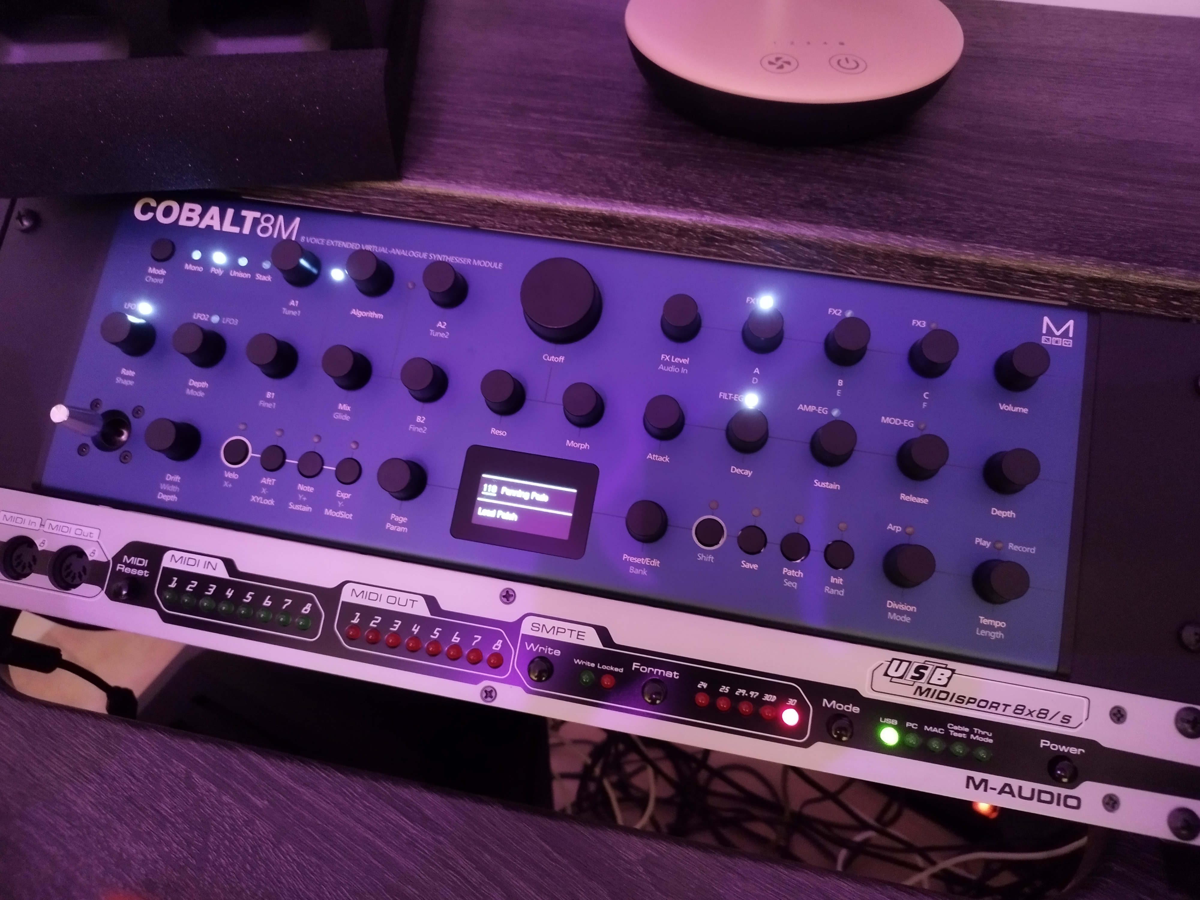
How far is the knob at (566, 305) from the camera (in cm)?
31.5
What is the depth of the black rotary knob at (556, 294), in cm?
31.5
